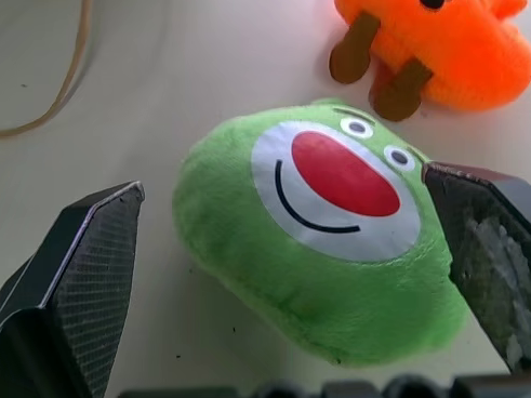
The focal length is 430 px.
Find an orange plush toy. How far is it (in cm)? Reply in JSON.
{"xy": [412, 7], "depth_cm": 17.9}
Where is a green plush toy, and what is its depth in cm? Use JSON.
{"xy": [304, 207], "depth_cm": 11.8}
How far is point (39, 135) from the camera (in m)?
0.17
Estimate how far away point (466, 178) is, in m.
0.08
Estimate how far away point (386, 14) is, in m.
0.18
